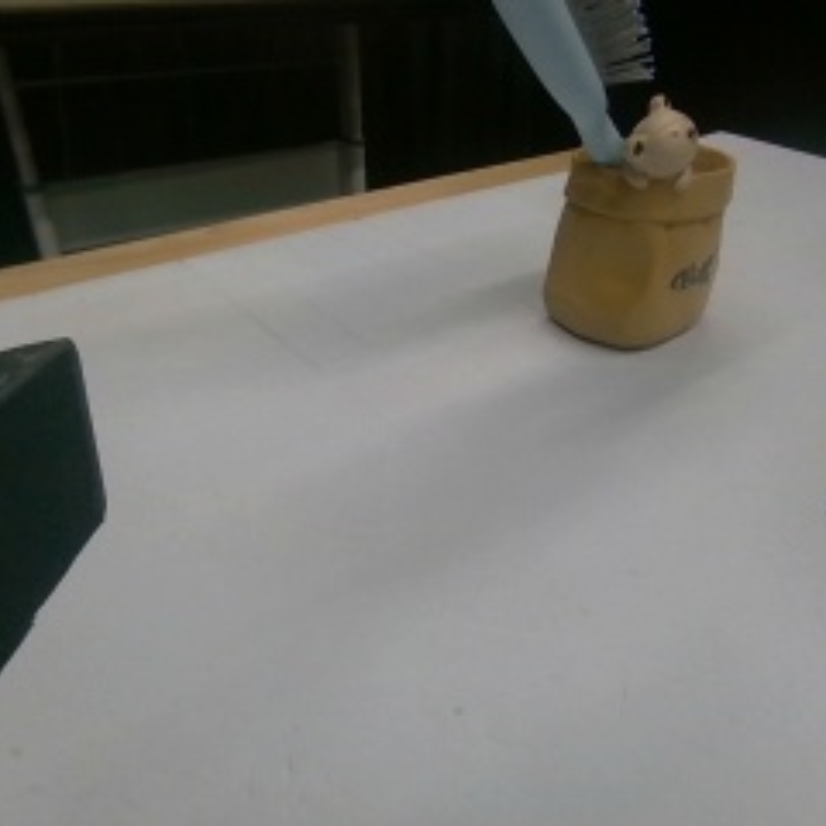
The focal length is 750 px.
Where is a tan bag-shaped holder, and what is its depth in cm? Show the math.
Position in the image: (634, 246)
Opposite edges: (558, 223), (716, 258)
Size in the image = sqrt((716 - 558)**2 + (258 - 223)**2) = 162 px
True size ~ 7.3 cm
Depth = focal length * true size / size in the image = 750 * 7.3 / 162 = 33.8 cm
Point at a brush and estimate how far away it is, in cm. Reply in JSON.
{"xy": [583, 43], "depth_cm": 27.3}
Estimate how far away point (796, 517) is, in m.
0.25
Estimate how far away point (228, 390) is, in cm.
31.2
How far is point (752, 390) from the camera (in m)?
0.32
